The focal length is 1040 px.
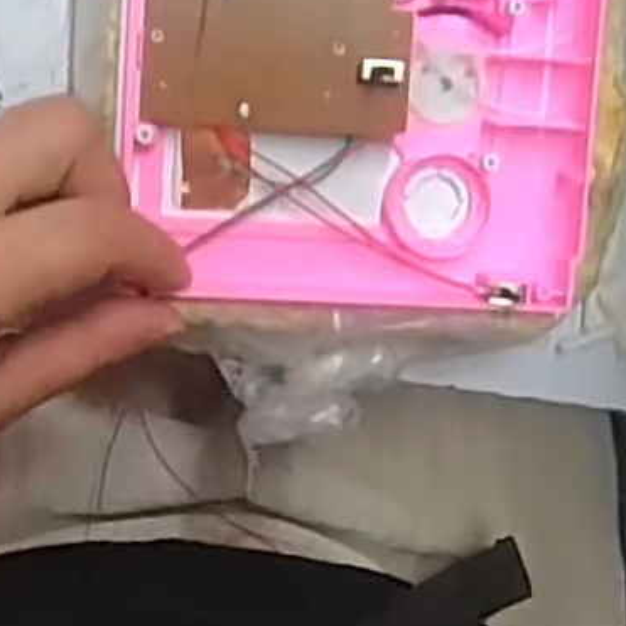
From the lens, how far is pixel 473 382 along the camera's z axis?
0.355 metres

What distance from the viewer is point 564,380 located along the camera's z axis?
358 mm

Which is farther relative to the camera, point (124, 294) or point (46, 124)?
point (124, 294)

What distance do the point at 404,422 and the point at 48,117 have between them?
0.235 metres

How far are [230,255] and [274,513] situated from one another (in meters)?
0.165

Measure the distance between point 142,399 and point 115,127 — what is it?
0.183 meters

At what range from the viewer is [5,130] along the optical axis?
25.2 cm

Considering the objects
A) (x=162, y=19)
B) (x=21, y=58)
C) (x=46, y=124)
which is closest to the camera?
(x=46, y=124)

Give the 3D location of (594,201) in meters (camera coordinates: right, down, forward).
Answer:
(0.082, -0.033, 0.304)

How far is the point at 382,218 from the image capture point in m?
0.309

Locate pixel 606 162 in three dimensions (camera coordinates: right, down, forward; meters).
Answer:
(0.085, -0.044, 0.301)

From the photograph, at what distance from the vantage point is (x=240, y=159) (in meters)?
0.297

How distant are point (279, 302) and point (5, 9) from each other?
12.4cm

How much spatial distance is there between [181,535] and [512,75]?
0.763 feet

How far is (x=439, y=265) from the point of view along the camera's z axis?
0.310m

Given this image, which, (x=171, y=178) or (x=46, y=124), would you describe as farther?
(x=171, y=178)

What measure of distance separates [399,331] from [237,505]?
6.19 inches

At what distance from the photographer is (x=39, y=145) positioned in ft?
0.829

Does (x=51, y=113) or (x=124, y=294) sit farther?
(x=124, y=294)

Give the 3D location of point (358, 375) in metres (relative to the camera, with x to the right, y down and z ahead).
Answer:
(0.014, 0.018, 0.317)

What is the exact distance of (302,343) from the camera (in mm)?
312

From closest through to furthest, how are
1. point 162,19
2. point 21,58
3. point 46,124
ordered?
point 46,124 → point 162,19 → point 21,58

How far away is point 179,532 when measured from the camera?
16.98 inches
